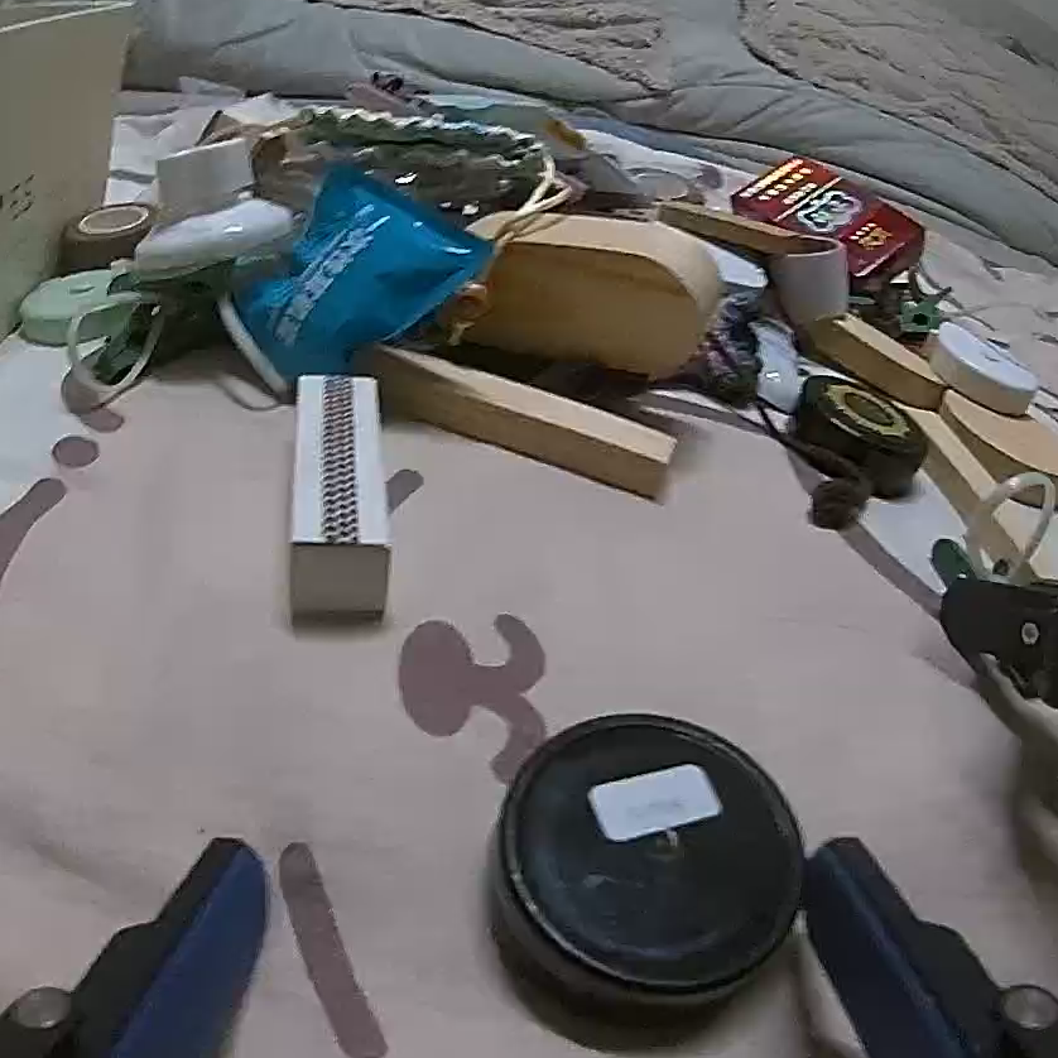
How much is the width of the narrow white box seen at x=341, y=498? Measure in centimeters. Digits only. 1.9
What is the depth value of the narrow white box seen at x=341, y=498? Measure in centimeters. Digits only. 14.6
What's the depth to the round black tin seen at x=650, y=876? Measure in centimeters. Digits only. 10.7
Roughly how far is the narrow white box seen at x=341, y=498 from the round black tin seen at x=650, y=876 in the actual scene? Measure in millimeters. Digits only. 90
